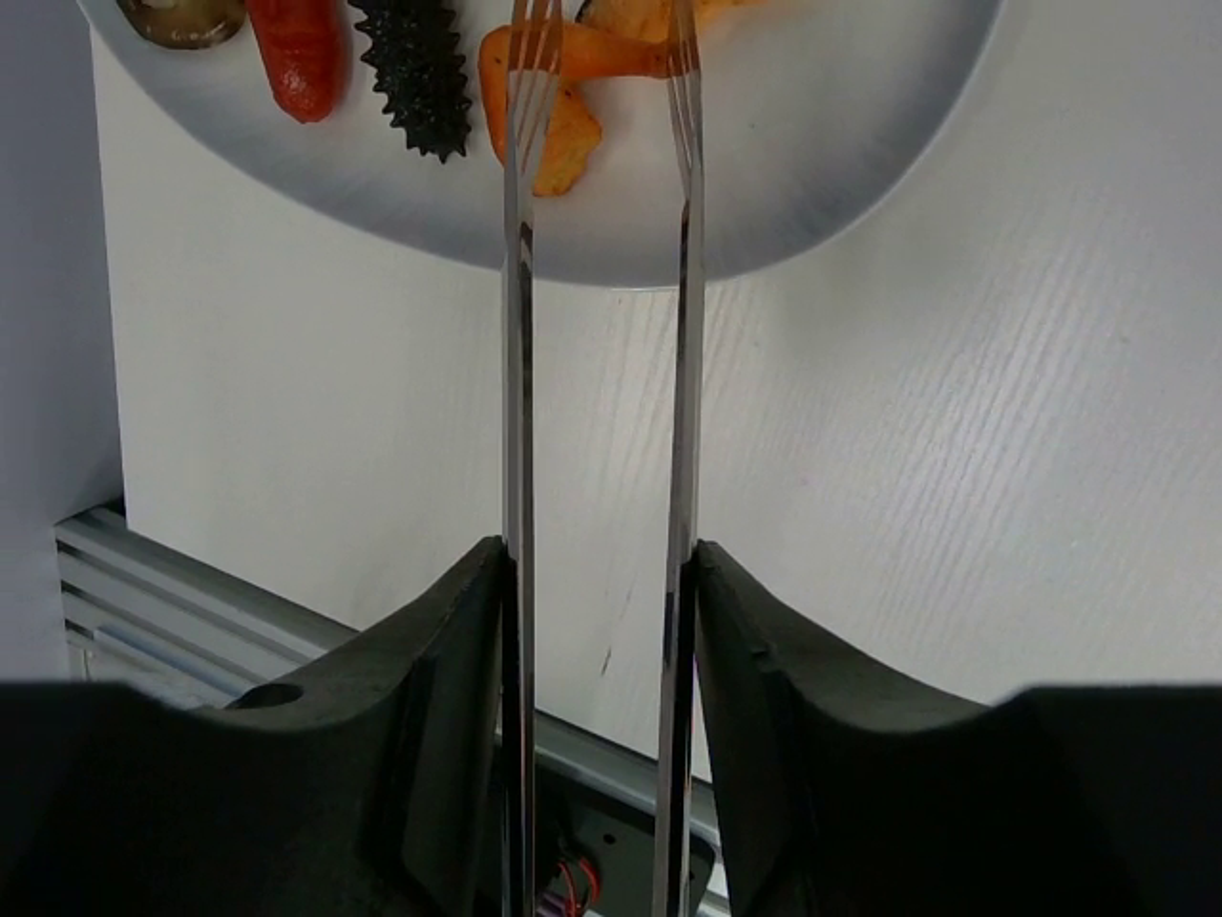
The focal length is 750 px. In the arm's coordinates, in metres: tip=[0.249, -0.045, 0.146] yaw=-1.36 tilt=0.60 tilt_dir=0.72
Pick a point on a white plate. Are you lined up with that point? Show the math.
White plate: at (829, 94)
Where the gripper would land, going straight down: (727, 398)
Error right in the image ≈ 0.026 m
Error up in the image ≈ 0.099 m
Image right, in the arm's axes = (cos(yaw), sin(yaw)) = (cos(-1.36), sin(-1.36)) = (0.209, -0.978)
Image up, in the arm's axes = (-sin(yaw), cos(yaw)) = (0.978, 0.209)
Move = error right × image right + error up × image up = 0.026 × (0.209, -0.978) + 0.099 × (0.978, 0.209) = (0.102, -0.005) m
New position = tip + move = (0.249, -0.045) + (0.102, -0.005) = (0.351, -0.050) m
Distance to move = √(0.102² + (-0.005)²) = 0.102 m
Lined up (within 0.02 m)? 0.102 ≥ 0.02, so no
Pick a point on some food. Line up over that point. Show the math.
Food: at (413, 56)
Where the gripper would land, going straight down: (727, 398)
Error right in the image ≈ -0.103 m
Error up in the image ≈ 0.110 m
Image right, in the arm's axes = (cos(yaw), sin(yaw)) = (cos(-1.36), sin(-1.36)) = (0.209, -0.978)
Image up, in the arm's axes = (-sin(yaw), cos(yaw)) = (0.978, 0.209)
Move = error right × image right + error up × image up = -0.103 × (0.209, -0.978) + 0.110 × (0.978, 0.209) = (0.086, 0.124) m
New position = tip + move = (0.249, -0.045) + (0.086, 0.124) = (0.335, 0.079) m
Distance to move = √(0.086² + 0.124²) = 0.151 m
Lined up before the move (within 0.02 m)? 0.151 ≥ 0.02, so no
